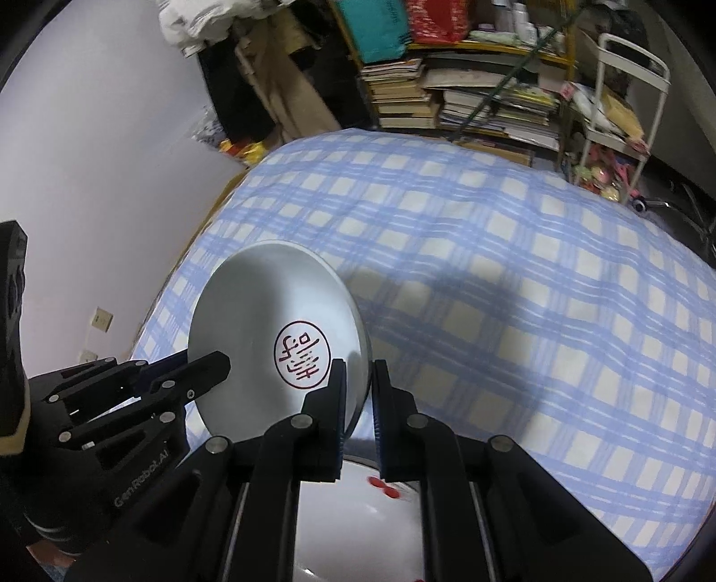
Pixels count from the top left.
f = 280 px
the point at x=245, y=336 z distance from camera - 16 centimetres
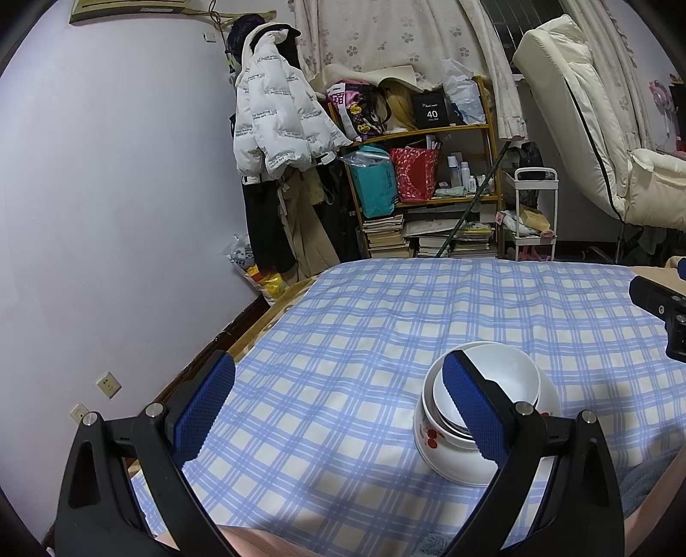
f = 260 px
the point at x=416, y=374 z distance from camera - 36 centimetres
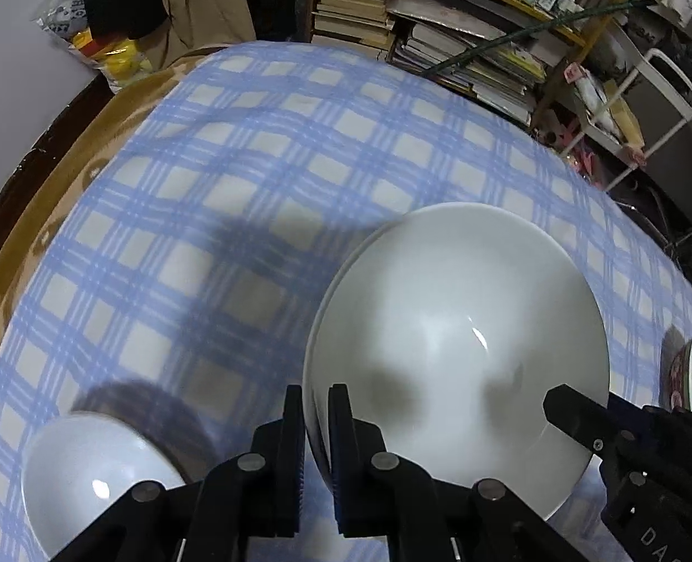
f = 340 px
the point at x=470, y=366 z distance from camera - 16 centimetres
